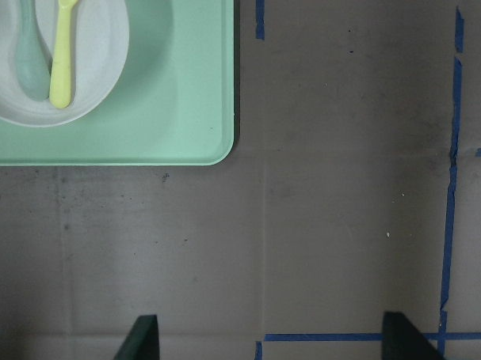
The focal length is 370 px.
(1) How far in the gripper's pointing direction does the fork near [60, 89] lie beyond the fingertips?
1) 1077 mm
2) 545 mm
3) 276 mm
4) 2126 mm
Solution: 3
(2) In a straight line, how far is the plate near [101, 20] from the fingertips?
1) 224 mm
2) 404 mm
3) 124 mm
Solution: 2
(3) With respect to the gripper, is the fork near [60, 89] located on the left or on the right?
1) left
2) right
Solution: 1
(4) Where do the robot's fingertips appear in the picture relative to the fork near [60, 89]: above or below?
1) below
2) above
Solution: 1
